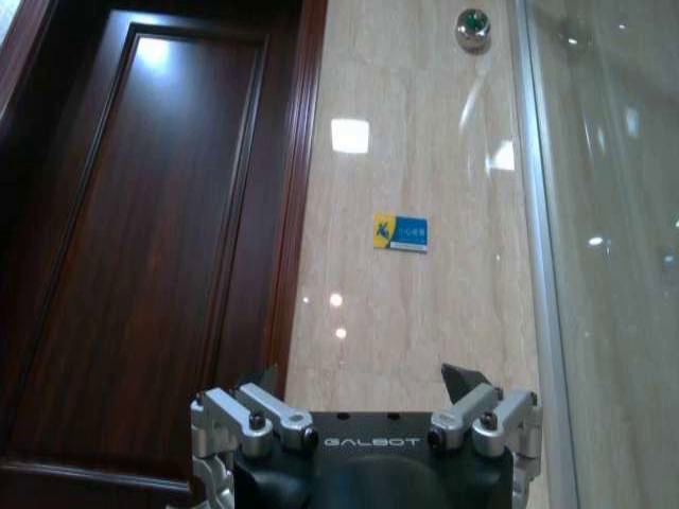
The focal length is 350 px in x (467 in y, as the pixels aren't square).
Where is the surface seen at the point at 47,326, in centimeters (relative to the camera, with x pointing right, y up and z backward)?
(-71.0, -11.9, -81.2)

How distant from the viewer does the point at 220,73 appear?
3.371 feet

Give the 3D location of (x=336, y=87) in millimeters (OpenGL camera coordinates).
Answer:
(-19, 334, -886)

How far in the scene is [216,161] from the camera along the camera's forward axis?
0.944 meters

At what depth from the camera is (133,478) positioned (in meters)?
0.717

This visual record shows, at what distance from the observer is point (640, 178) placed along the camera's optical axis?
2.474 feet

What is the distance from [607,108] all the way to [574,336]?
1.472 ft

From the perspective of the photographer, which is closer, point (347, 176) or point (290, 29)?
point (347, 176)

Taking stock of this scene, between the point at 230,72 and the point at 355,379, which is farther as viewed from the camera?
the point at 230,72

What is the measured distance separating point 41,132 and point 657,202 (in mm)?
1524

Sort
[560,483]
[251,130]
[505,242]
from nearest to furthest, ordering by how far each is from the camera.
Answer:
[560,483], [505,242], [251,130]

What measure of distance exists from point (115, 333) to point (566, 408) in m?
0.973

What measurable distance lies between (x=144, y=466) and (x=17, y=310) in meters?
0.437

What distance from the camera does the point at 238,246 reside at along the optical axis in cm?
87.1

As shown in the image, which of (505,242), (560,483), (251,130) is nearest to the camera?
(560,483)

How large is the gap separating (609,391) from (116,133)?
127.1 cm

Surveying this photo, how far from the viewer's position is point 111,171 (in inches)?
36.65

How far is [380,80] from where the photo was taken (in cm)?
89.5

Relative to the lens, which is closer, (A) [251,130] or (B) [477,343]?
(B) [477,343]

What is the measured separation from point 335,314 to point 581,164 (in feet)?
1.984

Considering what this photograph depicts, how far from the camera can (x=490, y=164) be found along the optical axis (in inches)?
32.59

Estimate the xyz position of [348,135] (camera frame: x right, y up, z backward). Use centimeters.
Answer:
(1.1, 23.1, -84.6)

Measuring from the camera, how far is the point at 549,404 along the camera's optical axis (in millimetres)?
644
